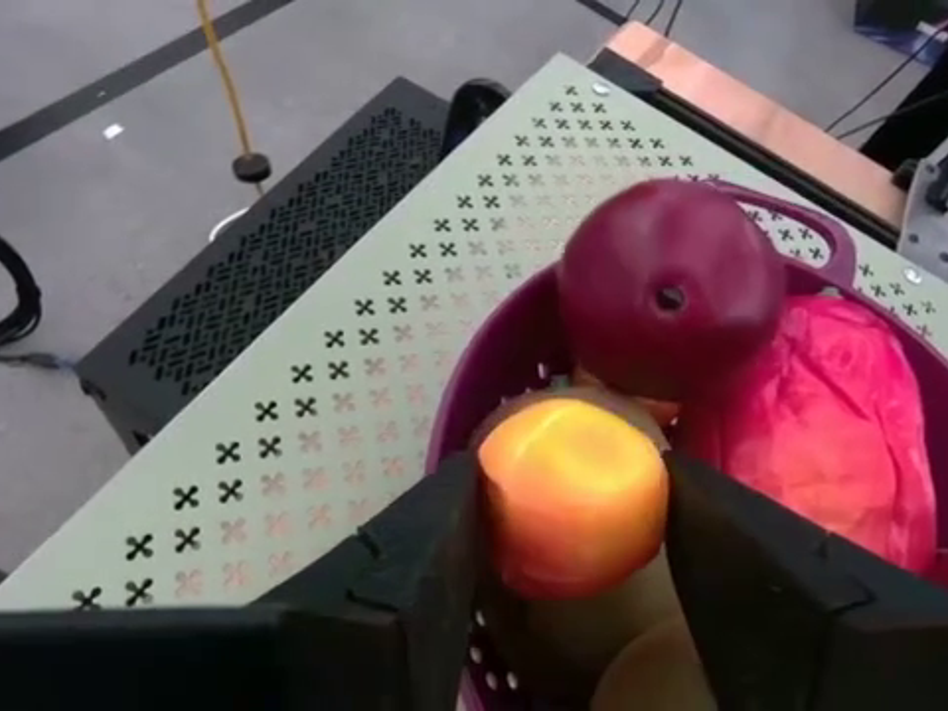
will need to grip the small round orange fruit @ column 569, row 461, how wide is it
around 2.7 cm
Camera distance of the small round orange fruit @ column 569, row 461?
around 9.2 cm
